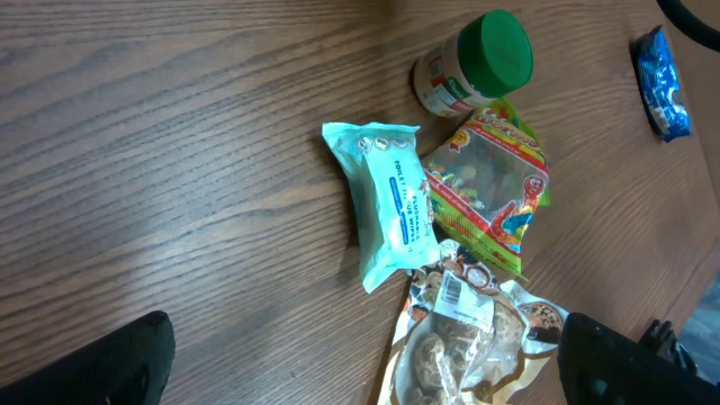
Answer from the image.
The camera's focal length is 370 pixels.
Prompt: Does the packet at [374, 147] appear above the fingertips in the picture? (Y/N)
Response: Y

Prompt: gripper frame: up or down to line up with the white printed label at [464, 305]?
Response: down

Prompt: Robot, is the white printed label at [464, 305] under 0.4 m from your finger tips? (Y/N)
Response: Y

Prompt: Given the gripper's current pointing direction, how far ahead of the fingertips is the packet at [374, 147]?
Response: 0.184 m

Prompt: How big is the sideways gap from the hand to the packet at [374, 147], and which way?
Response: right: 0.010 m

